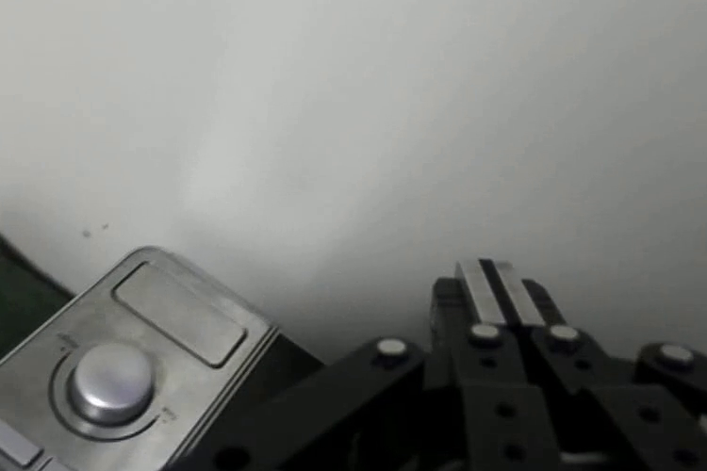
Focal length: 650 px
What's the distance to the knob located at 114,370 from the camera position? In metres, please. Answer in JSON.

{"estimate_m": 0.253}

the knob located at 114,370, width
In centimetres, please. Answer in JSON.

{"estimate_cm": 3.1}

